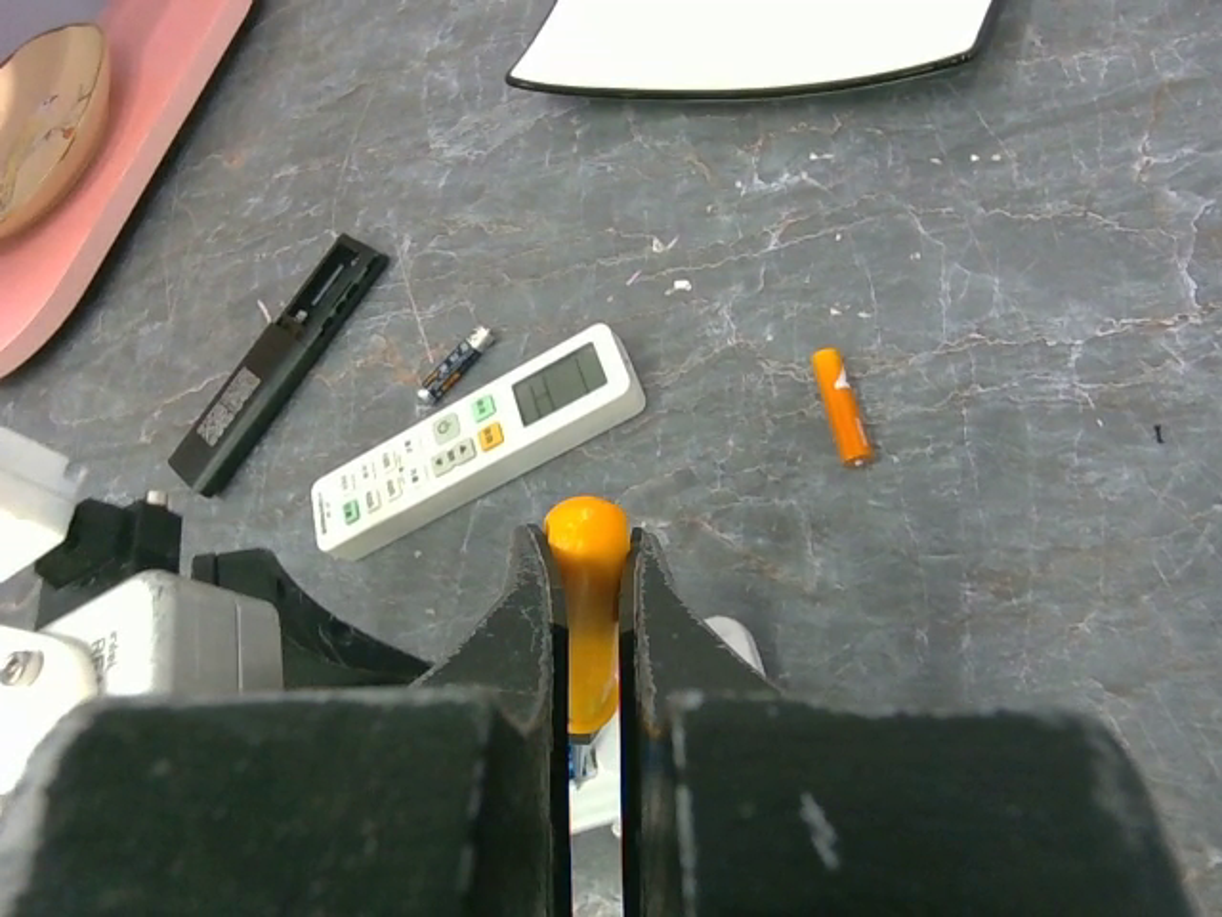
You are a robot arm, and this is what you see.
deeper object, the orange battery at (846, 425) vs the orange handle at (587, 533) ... orange battery
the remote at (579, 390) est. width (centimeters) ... 3.9
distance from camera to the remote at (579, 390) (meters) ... 0.285
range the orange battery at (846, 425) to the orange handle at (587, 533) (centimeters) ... 14.8
